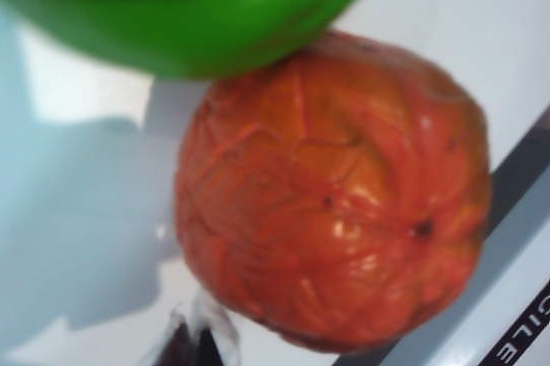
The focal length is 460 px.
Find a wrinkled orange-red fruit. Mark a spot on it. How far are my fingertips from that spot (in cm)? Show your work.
Where the fingertips would meet: pixel (191, 344), depth: about 9.5 cm
Wrinkled orange-red fruit: pixel (333, 174), depth: about 8.0 cm
Ahead = object depth - fingertip depth = 8.0 - 9.5 = -1.5 cm
Right of the fingertips: about 2.6 cm
Down from the fingertips: about -3.6 cm
Distance = sqrt(ahead^2 + right^2 + down^2) = sqrt((-1.5)^2 + 2.6^2 + (-3.6)^2) = 4.7 cm
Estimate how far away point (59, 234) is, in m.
0.130
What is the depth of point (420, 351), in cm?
25.0
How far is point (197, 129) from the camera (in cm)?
9.6
